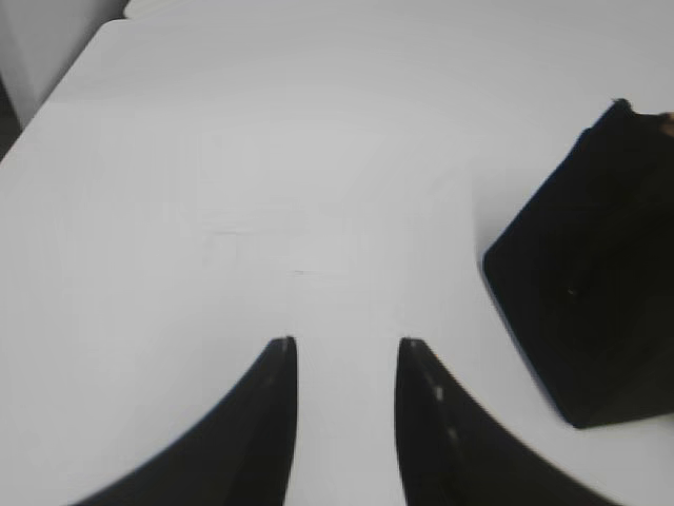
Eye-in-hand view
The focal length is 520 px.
Query: What is the depth value of the black bag at (591,274)?
Result: About 28.9 cm.
Query: Say whether point (3,430) is located less than 35 cm from the camera that shot this. Write 1 for yes and 0 for no.
Result: 1
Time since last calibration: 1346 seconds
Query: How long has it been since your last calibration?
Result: 1346 seconds
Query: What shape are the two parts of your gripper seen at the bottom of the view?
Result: They are wedge-like, narrowing towards their tips.
Query: From this vantage point, how far off is point (73,186)?
Result: About 40.1 cm.
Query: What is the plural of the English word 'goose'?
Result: Geese
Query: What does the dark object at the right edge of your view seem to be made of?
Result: Probably black fabric
Query: Find the depth of point (623,247).
Result: About 26.8 cm.
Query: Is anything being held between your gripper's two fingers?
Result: No, the gap between them is empty.
